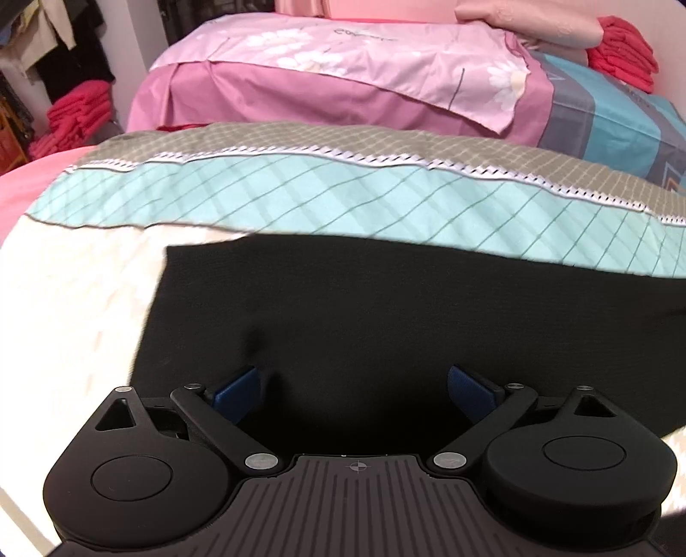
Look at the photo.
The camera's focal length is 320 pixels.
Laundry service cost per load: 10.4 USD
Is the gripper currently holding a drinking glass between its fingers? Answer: No, the gripper is not holding a drinking glass.
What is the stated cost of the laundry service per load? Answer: 10.4 USD
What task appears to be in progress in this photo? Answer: Handling or folding black fabric
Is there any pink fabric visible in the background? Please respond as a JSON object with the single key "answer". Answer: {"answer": "yes"}
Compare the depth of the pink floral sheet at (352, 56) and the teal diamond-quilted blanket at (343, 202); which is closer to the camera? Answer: The teal diamond-quilted blanket.
